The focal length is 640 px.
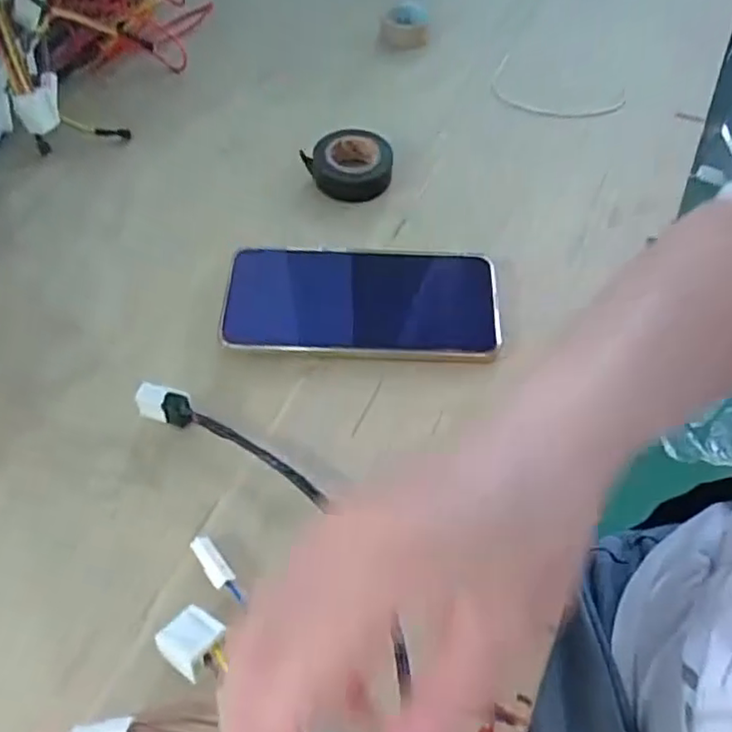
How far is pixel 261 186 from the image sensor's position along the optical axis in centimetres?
46.9

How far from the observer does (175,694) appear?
11.01 inches

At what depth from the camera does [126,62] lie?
1.721ft

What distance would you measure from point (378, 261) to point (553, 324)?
119 mm

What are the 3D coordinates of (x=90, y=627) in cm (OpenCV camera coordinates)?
(-12.9, 12.3, 30.0)

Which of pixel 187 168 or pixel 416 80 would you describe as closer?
pixel 187 168

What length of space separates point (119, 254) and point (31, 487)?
16.5cm

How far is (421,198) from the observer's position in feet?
1.461

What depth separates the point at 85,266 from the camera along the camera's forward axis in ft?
1.370

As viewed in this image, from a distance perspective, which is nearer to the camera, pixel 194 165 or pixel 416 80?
pixel 194 165

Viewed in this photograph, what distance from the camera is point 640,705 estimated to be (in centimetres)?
36.7

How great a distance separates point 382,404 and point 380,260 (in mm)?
95

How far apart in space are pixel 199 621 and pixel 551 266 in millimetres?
307

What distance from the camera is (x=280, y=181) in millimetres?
466

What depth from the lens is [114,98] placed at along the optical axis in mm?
509

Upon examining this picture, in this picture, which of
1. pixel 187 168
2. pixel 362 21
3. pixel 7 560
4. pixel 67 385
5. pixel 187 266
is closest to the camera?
pixel 7 560

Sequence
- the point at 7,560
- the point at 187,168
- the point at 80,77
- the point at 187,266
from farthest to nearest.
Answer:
1. the point at 80,77
2. the point at 187,168
3. the point at 187,266
4. the point at 7,560

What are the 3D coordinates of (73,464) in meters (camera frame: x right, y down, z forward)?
(-0.156, 0.052, 0.339)

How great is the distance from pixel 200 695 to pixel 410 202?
32.5cm

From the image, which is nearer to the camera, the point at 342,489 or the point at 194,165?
the point at 342,489

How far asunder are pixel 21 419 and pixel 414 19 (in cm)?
43.9

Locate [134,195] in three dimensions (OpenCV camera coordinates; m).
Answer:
(-0.164, -0.121, 0.454)

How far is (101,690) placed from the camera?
0.938 feet
